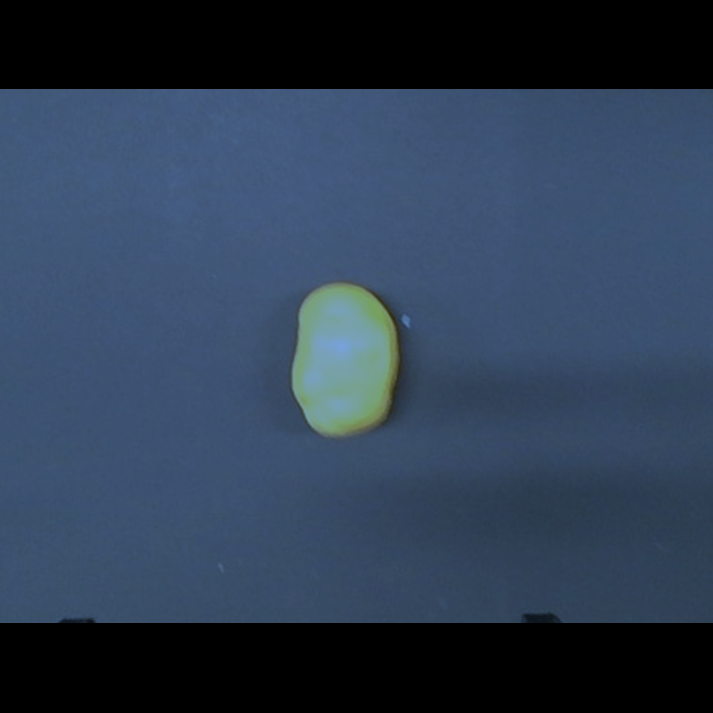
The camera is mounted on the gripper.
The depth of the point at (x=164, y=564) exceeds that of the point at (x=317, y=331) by 7.0 centimeters.
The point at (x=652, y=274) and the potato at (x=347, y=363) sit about 20.1 centimeters from each other.
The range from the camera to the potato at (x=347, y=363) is 43.2 centimeters.
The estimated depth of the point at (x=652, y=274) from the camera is 45.6 centimeters.
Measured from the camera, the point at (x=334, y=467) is 48.8 centimeters away.
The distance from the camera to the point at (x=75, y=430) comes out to 49.1 centimeters.
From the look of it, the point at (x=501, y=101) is 44.3 centimeters from the camera.
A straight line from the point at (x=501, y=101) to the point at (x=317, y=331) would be 17.9 centimeters long.
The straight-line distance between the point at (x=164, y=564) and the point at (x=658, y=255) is 39.1 centimeters.
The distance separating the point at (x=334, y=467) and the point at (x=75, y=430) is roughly 17.9 centimeters.
